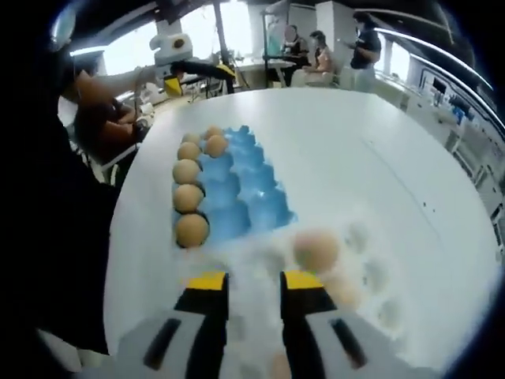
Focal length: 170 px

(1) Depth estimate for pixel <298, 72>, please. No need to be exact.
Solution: 1.64 m
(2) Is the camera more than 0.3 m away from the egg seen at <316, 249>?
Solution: no
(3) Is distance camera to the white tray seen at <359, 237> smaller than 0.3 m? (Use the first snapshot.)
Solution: yes
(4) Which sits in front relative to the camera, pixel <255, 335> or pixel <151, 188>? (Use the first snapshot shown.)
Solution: pixel <255, 335>
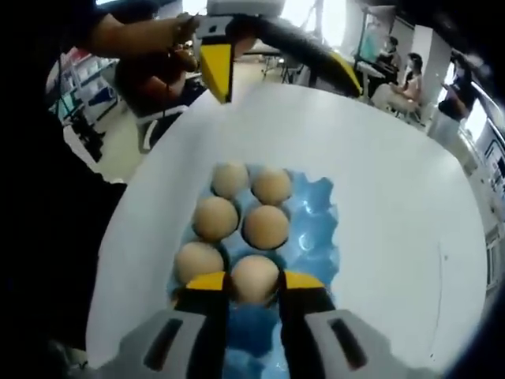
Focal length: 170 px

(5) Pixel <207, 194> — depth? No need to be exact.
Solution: 0.17 m
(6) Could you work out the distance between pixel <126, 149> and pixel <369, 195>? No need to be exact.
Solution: 2.08 m
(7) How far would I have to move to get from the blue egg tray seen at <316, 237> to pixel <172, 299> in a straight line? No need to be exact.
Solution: 0.15 m
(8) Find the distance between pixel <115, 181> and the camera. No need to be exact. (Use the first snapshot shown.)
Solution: 0.72 m
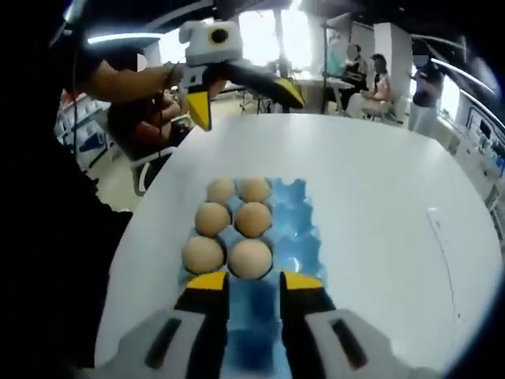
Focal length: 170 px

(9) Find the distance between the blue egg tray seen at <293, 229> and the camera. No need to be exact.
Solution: 0.18 m
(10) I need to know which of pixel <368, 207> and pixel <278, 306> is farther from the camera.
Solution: pixel <368, 207>
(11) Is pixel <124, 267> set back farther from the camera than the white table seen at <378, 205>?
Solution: no
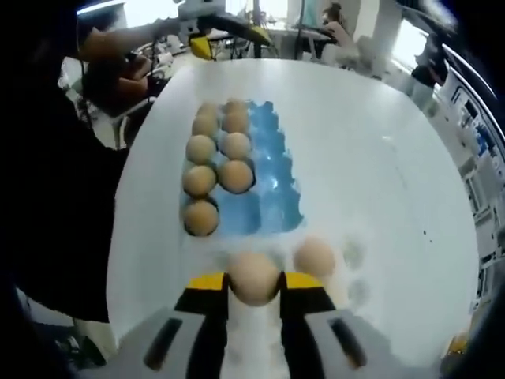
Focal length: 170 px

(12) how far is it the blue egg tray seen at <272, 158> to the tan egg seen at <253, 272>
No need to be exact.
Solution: 0.16 m
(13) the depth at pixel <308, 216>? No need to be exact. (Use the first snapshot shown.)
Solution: 0.18 m
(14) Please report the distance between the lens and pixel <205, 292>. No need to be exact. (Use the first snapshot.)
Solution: 0.08 m
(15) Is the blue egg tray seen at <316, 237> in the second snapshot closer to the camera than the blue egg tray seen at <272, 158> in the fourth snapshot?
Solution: yes
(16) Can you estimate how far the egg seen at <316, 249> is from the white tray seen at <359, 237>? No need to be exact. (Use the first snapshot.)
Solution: 0.06 m
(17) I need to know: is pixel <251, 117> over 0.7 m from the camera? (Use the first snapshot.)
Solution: no
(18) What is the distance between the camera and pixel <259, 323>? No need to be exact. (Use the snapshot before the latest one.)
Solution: 0.11 m
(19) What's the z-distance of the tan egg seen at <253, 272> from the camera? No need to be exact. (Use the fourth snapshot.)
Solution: 0.10 m
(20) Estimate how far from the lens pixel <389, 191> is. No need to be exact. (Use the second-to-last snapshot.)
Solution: 0.23 m
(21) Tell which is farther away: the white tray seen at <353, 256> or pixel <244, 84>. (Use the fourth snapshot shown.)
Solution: pixel <244, 84>
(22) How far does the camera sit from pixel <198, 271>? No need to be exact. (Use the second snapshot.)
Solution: 0.11 m
